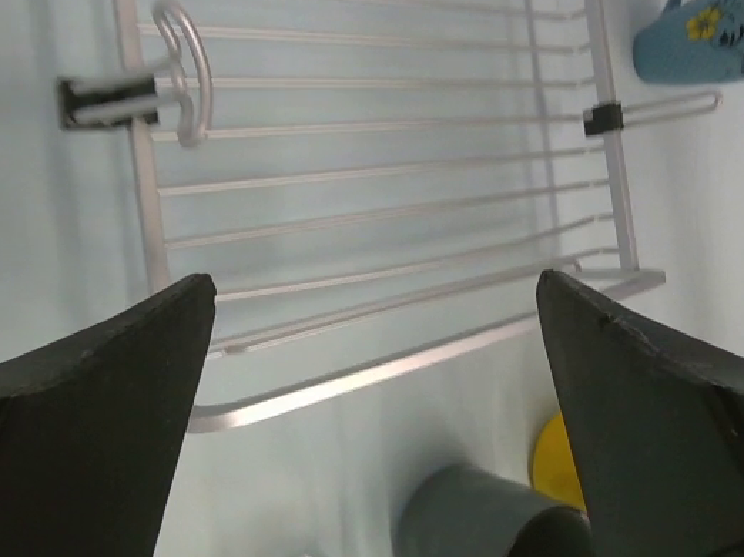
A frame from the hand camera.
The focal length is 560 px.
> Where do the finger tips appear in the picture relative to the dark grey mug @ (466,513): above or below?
Above.
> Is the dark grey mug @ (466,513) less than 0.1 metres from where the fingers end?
Nope.
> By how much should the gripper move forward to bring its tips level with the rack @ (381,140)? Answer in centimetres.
About 18.0 centimetres.
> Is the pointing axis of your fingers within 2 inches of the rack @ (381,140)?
Nope.
